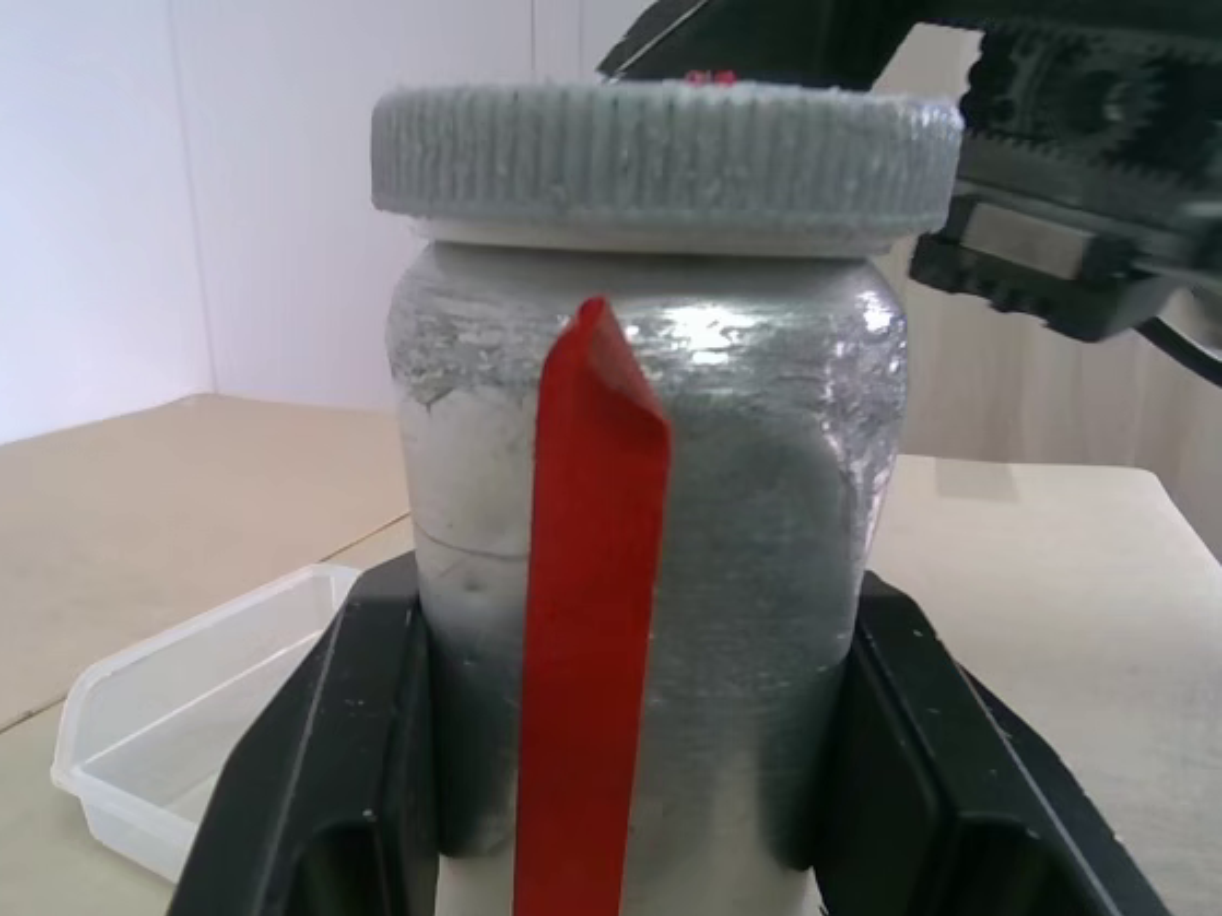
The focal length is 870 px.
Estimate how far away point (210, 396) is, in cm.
83.0
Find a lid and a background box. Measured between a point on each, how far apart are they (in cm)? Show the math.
Lid: pixel (665, 158), depth ~ 5.7 cm
Background box: pixel (204, 711), depth ~ 25.6 cm
Offset in the image plane ~ 13.1 cm
Depth offset = 25.6 - 5.7 = 19.9 cm
Straight-line distance = sqrt(offset in the image plane**2 + depth offset**2) = sqrt(13.1**2 + 19.9**2) = 23.8 cm
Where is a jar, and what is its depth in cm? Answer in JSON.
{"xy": [643, 659], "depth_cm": 6.5}
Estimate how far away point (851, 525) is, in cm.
6.6
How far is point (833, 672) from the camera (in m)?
0.072
